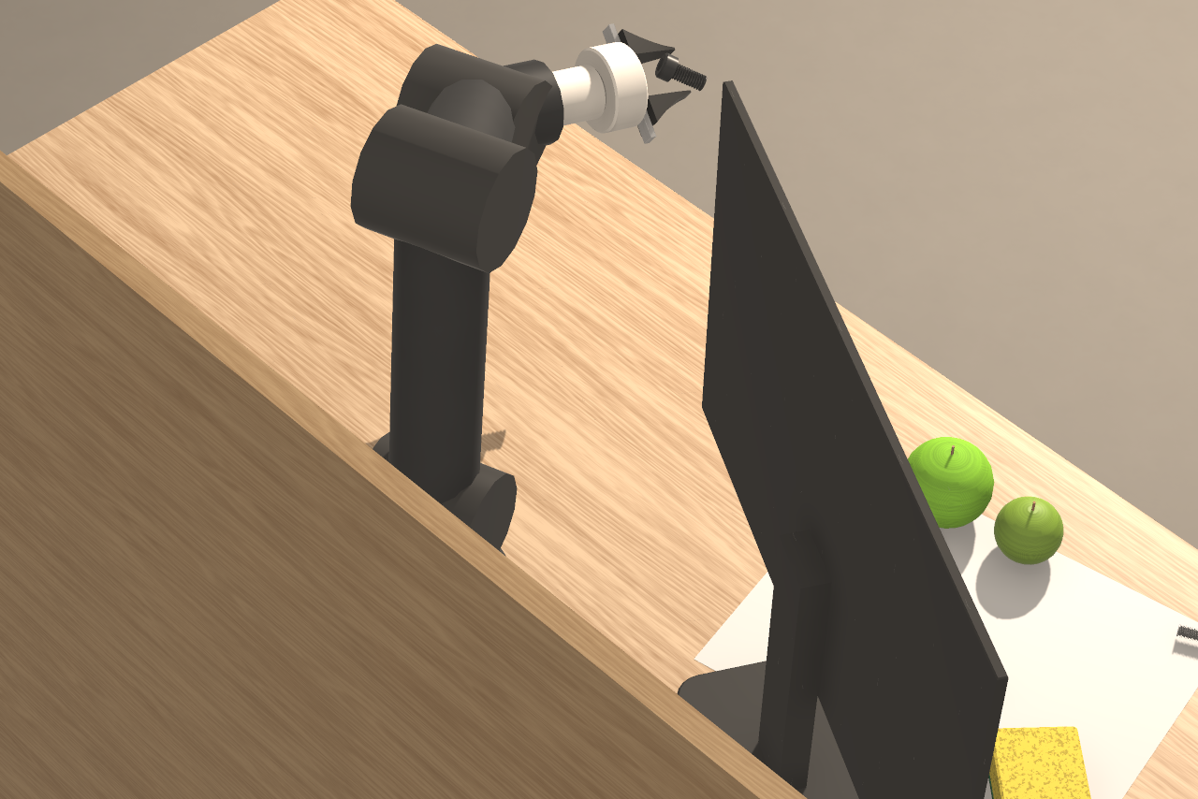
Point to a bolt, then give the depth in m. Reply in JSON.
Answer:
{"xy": [679, 72], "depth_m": 2.594}

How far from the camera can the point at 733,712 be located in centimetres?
238.8

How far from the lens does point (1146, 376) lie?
3.621 meters

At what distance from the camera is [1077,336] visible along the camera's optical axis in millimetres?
3669

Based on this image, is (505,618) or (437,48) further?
(437,48)

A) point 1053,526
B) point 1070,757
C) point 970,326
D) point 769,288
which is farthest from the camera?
point 970,326

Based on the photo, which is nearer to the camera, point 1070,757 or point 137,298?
point 137,298

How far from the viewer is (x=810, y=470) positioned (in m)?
2.144

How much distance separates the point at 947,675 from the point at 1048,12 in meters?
2.399

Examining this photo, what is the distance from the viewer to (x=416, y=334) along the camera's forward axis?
7.271 feet

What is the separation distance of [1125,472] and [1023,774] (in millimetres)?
1251

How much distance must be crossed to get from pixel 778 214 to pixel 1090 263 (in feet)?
5.720

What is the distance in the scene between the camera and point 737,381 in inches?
91.41

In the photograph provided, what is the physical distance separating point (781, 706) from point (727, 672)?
16.1cm

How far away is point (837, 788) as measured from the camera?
2335mm

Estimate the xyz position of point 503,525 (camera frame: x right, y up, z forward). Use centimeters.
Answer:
(-8.3, -10.8, 240.2)

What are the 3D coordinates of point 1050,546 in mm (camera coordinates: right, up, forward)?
(402, -131, 2486)

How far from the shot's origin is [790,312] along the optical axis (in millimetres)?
2119
